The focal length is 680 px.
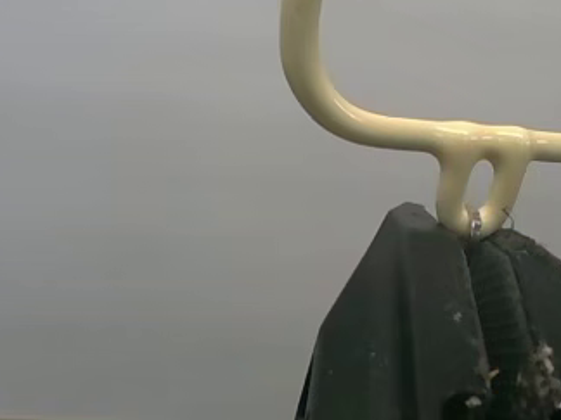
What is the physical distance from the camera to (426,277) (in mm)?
73

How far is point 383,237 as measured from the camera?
0.083 metres

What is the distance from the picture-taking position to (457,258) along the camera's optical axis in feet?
0.251

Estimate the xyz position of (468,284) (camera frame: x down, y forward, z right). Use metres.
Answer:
(0.008, 0.073, 0.020)

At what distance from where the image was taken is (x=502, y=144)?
9.3cm

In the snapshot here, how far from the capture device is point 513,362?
0.066 m

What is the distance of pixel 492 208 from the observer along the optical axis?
92mm

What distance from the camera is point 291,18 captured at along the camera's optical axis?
0.089 m

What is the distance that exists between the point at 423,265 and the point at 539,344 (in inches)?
0.60

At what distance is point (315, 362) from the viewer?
0.075 metres

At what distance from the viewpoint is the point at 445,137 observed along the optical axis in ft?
0.303

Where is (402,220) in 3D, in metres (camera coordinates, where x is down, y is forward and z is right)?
(0.001, 0.084, 0.015)

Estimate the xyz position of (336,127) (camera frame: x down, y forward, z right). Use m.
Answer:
(-0.012, 0.097, 0.008)
